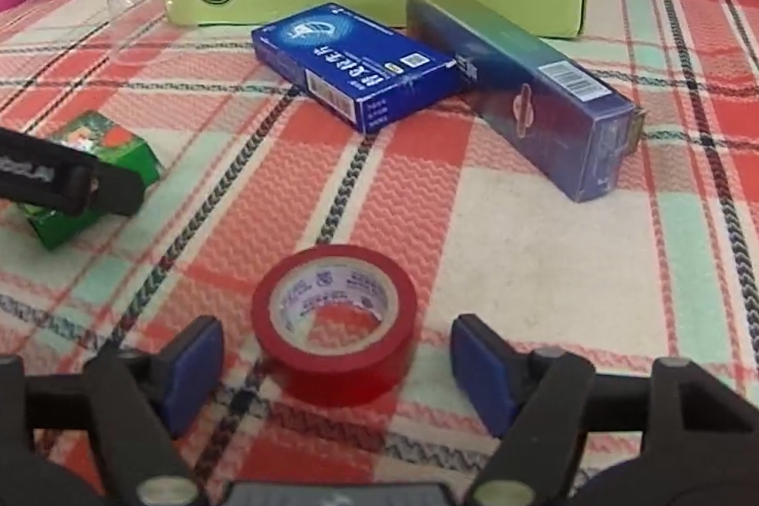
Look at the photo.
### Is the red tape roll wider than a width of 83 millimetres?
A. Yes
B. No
B

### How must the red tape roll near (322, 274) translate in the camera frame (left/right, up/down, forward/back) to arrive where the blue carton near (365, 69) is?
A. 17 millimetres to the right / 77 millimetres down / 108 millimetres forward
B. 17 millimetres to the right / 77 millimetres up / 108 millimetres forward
B

